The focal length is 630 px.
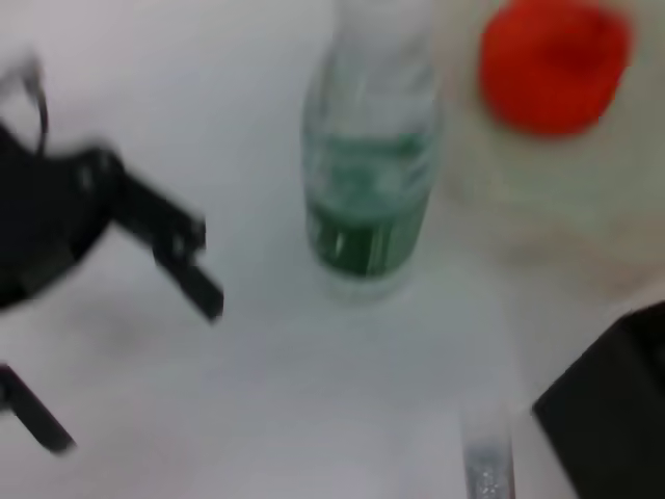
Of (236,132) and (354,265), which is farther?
(236,132)

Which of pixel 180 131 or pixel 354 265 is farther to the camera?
pixel 180 131

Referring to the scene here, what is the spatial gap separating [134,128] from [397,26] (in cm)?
25.3

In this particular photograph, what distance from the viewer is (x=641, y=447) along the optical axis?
232 mm

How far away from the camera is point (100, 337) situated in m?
0.338

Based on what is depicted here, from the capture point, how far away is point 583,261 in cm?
36.0

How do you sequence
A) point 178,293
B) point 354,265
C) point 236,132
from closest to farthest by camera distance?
point 354,265
point 178,293
point 236,132

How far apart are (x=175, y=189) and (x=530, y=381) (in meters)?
0.230

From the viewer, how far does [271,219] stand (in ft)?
1.220

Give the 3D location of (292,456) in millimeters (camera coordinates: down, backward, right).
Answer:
(102, -312, -23)

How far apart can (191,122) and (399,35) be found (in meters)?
0.233

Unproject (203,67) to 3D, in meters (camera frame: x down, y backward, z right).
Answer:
(-0.123, -0.422, -0.091)

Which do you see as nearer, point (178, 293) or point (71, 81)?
point (178, 293)

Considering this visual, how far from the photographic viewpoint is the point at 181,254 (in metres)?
0.211

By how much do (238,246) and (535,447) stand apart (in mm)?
191

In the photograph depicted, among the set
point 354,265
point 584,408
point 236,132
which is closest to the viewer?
point 584,408

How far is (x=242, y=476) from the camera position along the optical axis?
307 millimetres

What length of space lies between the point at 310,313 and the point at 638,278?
185 millimetres

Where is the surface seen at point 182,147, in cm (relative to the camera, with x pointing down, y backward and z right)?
(-6.5, -39.4, -9.8)

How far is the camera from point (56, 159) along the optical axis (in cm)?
20.2

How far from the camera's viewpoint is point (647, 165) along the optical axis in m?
0.383

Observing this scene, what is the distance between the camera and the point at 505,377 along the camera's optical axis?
1.085ft

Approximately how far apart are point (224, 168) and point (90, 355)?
13.3 centimetres
